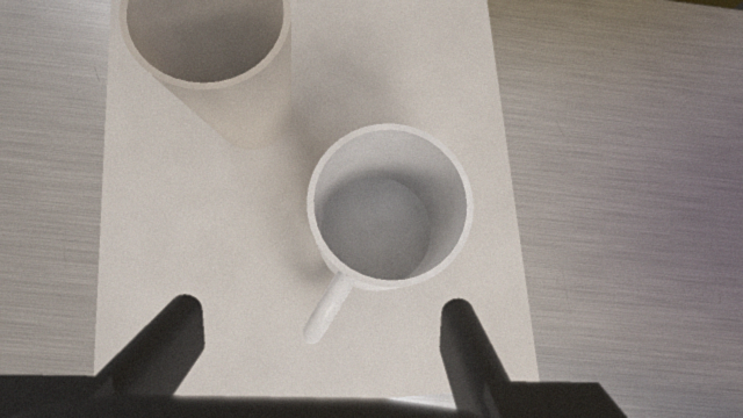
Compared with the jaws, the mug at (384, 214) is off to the right.
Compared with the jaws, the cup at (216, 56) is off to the left.
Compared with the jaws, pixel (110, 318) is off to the left.
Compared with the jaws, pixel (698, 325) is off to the right.
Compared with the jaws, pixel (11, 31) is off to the left.
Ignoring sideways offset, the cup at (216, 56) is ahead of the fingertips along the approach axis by 179 millimeters.
